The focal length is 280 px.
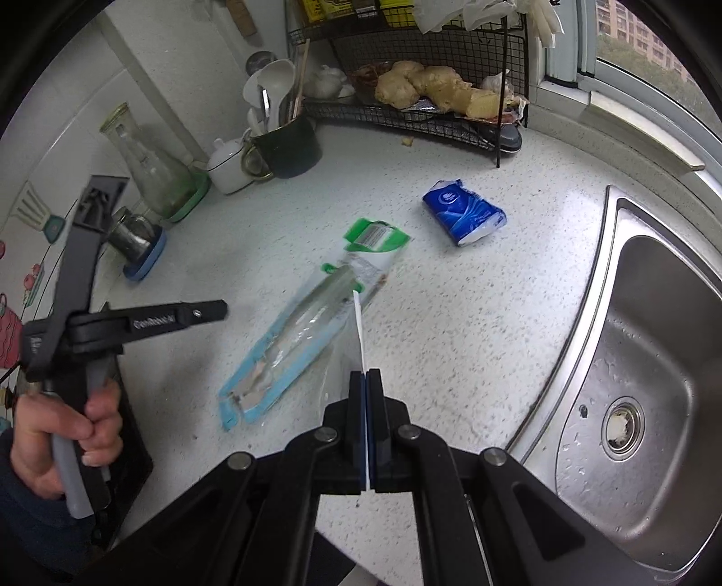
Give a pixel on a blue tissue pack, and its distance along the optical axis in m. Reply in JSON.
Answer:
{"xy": [465, 216], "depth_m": 0.231}

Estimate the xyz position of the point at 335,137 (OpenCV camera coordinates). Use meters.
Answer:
(-0.045, -0.285, 0.395)

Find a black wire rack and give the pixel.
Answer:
(428, 121)

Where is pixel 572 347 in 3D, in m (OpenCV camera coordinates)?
(0.168, 0.032, 0.171)

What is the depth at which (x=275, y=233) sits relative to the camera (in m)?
0.316

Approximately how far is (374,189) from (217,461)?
0.342 meters

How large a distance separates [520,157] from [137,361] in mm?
603

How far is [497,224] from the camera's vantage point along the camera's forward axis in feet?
0.717

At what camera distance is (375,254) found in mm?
247

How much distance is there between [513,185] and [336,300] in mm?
241

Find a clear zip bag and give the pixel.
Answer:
(356, 329)

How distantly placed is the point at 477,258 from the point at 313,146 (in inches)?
11.07

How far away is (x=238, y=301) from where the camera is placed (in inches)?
11.16

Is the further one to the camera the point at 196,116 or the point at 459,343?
the point at 196,116

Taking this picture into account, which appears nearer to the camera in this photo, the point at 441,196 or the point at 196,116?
the point at 441,196

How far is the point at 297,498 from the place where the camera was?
0.050m

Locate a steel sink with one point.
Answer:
(645,383)

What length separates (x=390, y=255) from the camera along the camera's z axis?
24.9 cm

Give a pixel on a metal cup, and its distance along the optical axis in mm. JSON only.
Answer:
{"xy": [131, 234], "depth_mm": 337}

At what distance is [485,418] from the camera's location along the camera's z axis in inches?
6.79

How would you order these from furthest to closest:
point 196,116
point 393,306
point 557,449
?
point 196,116, point 393,306, point 557,449

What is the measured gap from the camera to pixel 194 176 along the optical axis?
15.90 inches

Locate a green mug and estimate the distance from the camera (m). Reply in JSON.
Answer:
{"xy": [284, 148], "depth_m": 0.325}
